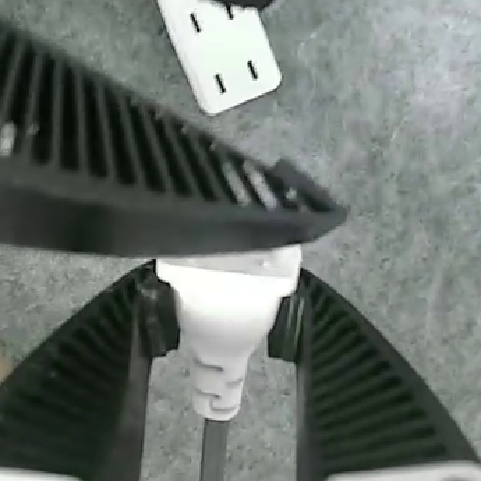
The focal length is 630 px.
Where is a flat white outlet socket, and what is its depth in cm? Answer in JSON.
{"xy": [219, 57], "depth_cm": 23.5}
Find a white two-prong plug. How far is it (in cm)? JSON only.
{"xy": [219, 336], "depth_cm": 12.6}
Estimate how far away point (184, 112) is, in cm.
24.4
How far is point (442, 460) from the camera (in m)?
0.081
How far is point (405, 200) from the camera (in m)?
0.269
